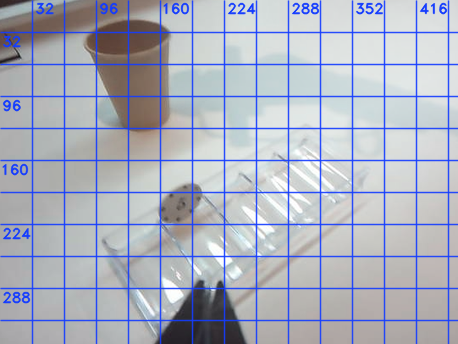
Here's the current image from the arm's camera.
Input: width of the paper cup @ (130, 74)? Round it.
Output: Approx. 6 centimeters
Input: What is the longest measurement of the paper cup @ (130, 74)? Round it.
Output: Approx. 11 centimeters
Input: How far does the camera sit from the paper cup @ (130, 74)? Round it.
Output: Approx. 34 centimeters
